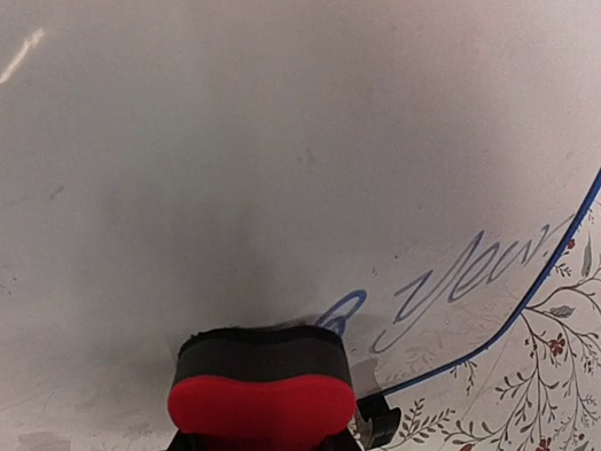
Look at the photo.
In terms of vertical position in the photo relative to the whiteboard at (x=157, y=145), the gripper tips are further down.
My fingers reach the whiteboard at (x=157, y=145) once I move 0.015 m to the left, 0.075 m up and 0.013 m back.
